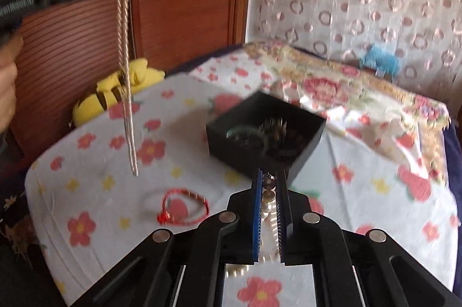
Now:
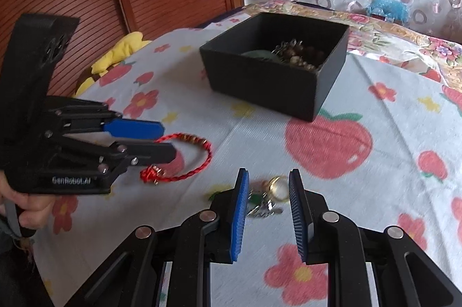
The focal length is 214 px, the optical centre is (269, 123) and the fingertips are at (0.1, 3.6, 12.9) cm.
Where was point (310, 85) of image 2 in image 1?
[283, 174]
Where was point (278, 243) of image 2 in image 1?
[248, 275]
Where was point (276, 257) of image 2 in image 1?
[246, 283]
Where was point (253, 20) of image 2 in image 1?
[249, 101]
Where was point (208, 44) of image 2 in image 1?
[212, 122]
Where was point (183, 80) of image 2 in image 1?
[187, 137]
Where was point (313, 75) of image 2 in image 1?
[285, 169]
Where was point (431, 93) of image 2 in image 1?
[386, 175]
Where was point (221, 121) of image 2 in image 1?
[216, 184]
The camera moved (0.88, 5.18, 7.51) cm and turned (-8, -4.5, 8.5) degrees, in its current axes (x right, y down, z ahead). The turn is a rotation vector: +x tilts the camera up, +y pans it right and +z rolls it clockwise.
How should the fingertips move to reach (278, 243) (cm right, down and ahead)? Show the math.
Match in image 1: (248, 275)
Lens distortion: too large to triangulate
Depth by eye ~ 12.4 cm
Right of the camera ~ 0.6 cm
Down from the camera ~ 7.9 cm
Offset = (right, down, depth) - fingertips = (0.6, 7.9, 12.4) - (0.1, 3.6, 12.9) = (0.5, 4.3, -0.5) cm
Between the fingers? no
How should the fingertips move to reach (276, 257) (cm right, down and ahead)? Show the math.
Match in image 1: (246, 283)
Lens distortion: too large to triangulate
Depth by eye ~ 11.7 cm
Right of the camera ~ 0.5 cm
Down from the camera ~ 8.6 cm
Offset = (right, down, depth) - fingertips = (0.5, 8.6, 11.7) - (0.1, 3.6, 12.9) = (0.4, 5.0, -1.2) cm
Between the fingers? no
